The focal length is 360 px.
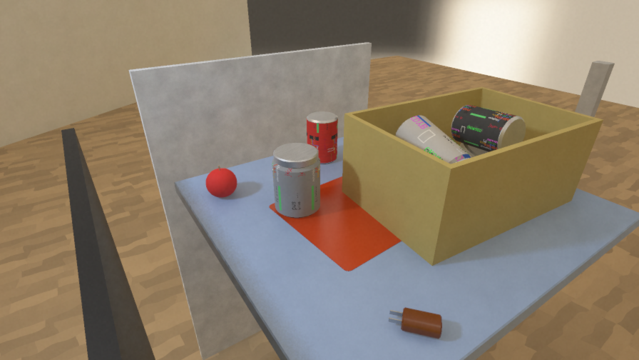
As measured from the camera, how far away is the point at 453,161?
23.11 inches

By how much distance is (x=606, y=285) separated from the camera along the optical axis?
1669 mm

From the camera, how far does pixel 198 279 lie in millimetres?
1185

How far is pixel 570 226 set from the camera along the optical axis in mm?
656

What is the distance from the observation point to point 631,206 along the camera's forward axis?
88.38 inches

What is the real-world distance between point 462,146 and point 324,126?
29.6cm

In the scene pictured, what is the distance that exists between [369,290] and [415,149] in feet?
0.71

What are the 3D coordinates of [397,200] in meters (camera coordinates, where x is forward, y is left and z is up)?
(0.602, -0.129, -0.034)

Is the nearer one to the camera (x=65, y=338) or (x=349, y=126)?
(x=349, y=126)

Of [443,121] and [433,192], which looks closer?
[433,192]

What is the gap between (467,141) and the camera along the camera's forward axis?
2.255ft

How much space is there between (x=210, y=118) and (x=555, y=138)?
2.606 feet

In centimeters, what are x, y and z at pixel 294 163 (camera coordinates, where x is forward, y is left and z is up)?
(62.1, 4.3, 2.7)

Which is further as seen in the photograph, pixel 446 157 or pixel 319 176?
pixel 319 176

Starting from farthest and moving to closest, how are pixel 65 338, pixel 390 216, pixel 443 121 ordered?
pixel 65 338, pixel 443 121, pixel 390 216

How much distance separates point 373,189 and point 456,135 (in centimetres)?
20.3

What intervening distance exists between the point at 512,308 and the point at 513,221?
195mm

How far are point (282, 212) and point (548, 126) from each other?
0.55 m

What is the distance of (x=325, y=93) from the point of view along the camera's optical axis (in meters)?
1.17

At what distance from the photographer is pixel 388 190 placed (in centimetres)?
61.7

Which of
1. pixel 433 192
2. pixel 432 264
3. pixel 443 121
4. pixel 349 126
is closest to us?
pixel 433 192

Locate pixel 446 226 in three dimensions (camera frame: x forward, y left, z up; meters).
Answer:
(0.537, -0.188, -0.068)

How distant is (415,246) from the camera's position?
59.0 centimetres
